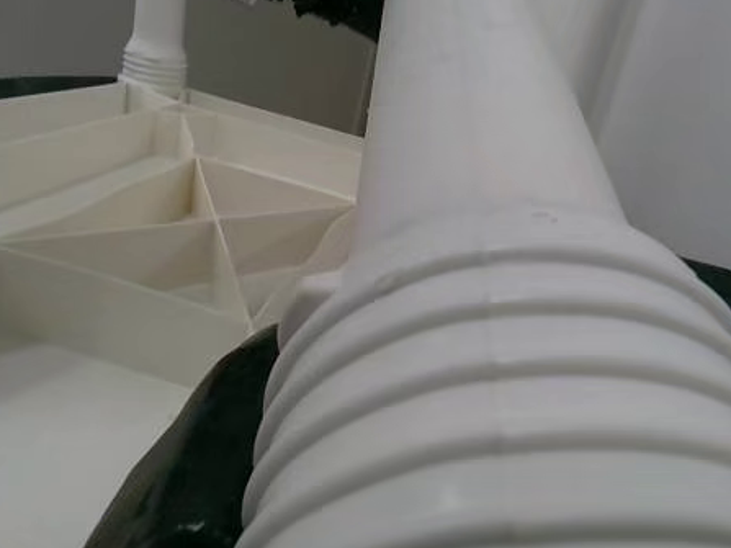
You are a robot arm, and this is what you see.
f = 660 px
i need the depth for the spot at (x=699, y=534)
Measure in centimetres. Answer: Looks like 4.7 cm.
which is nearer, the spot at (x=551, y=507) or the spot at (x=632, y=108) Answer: Pretty sure it's the spot at (x=551, y=507).
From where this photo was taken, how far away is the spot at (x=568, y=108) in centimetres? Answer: Roughly 8.8 cm.
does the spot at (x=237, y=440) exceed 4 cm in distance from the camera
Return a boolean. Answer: true
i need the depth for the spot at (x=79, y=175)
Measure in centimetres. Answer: Close to 42.6 cm.
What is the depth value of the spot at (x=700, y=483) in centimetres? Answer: 4.9 cm from the camera.
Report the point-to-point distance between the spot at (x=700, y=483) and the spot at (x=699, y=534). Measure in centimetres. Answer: Approximately 0.4 cm.
